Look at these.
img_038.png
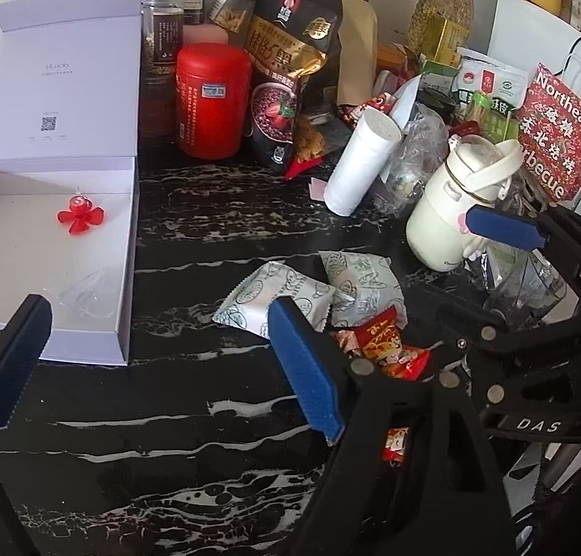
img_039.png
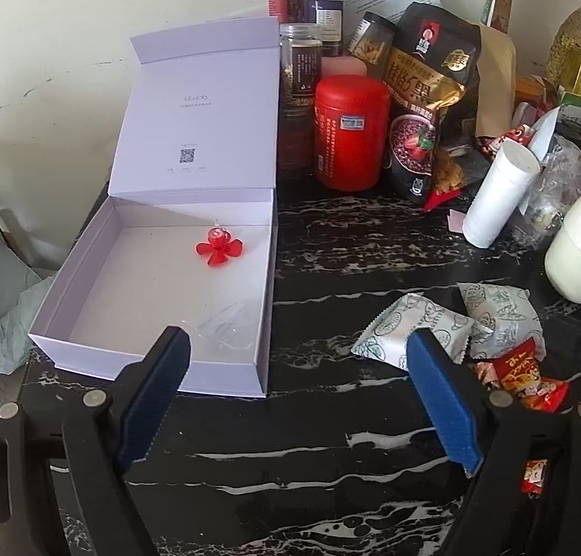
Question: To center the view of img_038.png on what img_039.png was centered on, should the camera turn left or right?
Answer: Left.

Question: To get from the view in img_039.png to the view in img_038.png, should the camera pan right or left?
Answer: Right.

